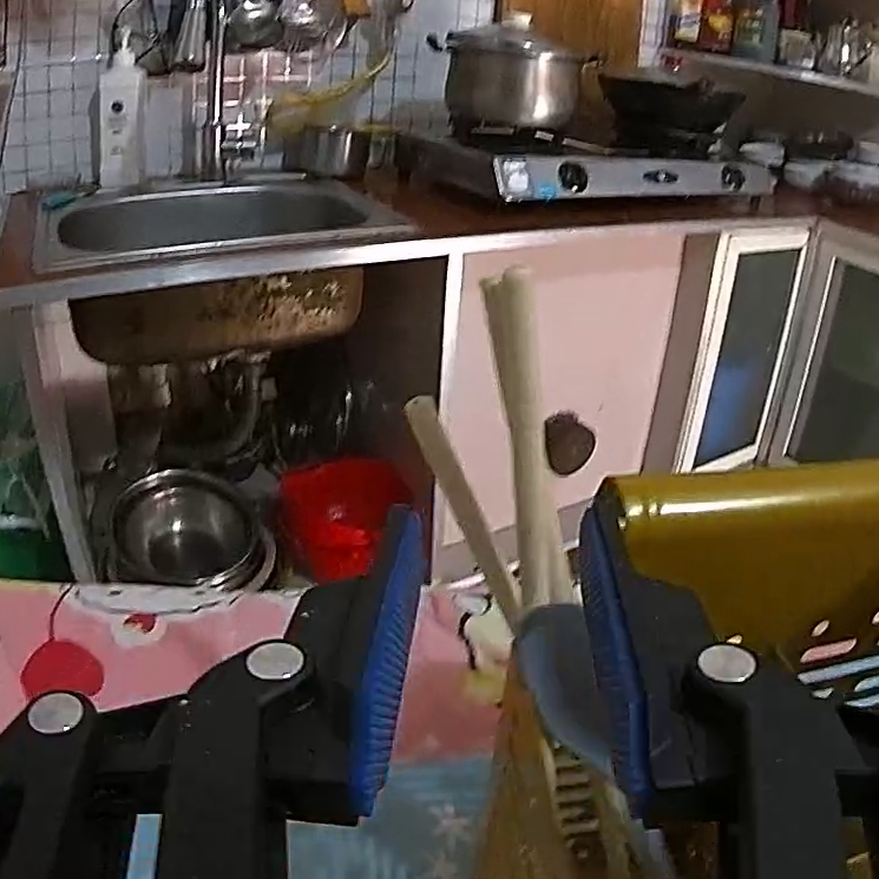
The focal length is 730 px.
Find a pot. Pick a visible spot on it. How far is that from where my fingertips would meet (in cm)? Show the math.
Where the fingertips would meet: pixel (496, 538), depth ≈ 13.1 cm
Pot: pixel (507, 78), depth ≈ 117.4 cm
Ahead = object depth − fingertip depth = 117.4 − 13.1 = 104.3 cm
Right of the fingertips ≈ 1.7 cm
Down from the fingertips ≈ -48.9 cm
Total distance = √(ahead² + right² + down²) = √(104.3² + 1.7² + (-48.9)²) = 115.2 cm
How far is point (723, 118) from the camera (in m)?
1.418
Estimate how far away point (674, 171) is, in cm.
130.0
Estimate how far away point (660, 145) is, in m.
1.433
